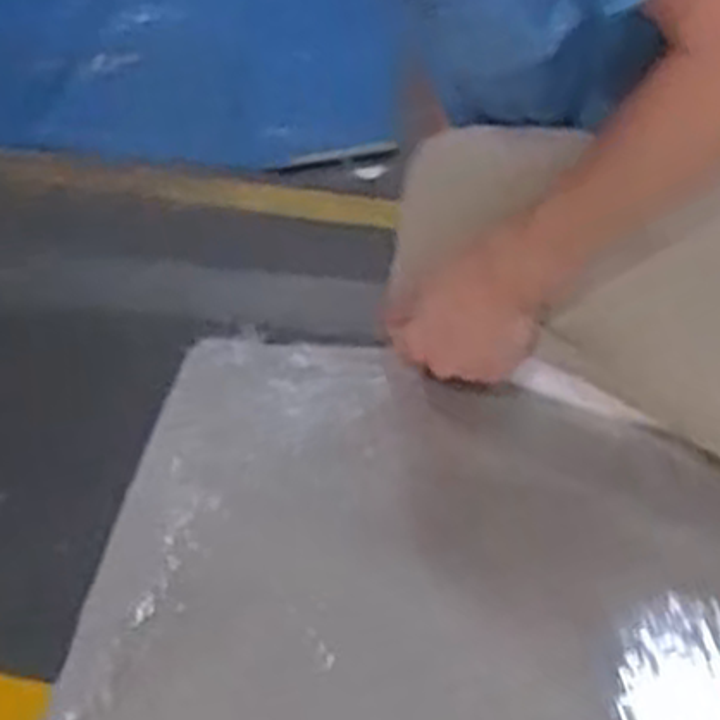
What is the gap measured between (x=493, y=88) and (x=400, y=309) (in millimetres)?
197

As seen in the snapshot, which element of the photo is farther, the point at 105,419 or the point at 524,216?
the point at 105,419

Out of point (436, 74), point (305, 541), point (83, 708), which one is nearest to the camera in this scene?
point (83, 708)

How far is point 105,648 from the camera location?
805 mm

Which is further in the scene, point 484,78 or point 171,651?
point 484,78

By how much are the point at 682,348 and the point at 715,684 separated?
0.249 m

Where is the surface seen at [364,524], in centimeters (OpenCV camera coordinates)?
(0.2, 10.6, 87.9)

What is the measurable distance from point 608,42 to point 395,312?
28.5 centimetres

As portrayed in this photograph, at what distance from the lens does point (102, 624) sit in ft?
2.678

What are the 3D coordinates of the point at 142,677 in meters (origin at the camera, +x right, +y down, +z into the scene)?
(-0.130, 0.186, 0.795)

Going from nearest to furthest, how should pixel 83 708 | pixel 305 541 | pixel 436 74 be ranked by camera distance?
pixel 83 708 < pixel 305 541 < pixel 436 74

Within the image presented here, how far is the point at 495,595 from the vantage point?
85.8 centimetres

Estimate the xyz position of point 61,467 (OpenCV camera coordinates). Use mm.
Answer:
(-485, 173, 2128)

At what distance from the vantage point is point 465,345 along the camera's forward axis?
1015 millimetres

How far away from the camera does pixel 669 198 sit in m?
0.883

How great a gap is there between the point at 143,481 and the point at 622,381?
35.6 cm

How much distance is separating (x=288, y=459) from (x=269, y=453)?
1.6cm

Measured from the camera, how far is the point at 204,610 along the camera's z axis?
83.1cm

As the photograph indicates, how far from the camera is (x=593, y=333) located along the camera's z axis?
0.970 meters

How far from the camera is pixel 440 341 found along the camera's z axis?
102.5 cm

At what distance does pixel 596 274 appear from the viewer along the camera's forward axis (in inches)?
36.97

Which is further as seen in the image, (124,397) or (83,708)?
(124,397)

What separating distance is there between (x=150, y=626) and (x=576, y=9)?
0.477 m
